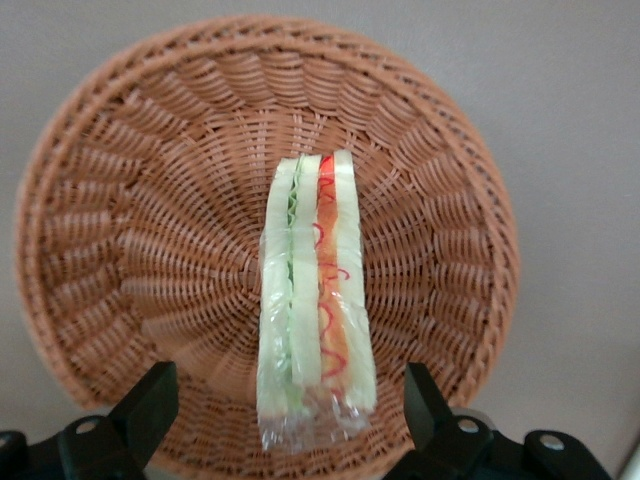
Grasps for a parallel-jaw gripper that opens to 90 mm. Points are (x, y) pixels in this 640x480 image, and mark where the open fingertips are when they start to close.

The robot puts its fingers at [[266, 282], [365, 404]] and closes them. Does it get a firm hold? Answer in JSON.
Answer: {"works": false, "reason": "slips"}

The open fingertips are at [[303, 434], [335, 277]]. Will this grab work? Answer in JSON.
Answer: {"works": false, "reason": "slips"}

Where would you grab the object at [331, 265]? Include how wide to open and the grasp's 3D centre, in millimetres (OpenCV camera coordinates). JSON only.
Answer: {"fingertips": [[237, 350], [399, 341]], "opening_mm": 76, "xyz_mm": [-2, 47, 180]}

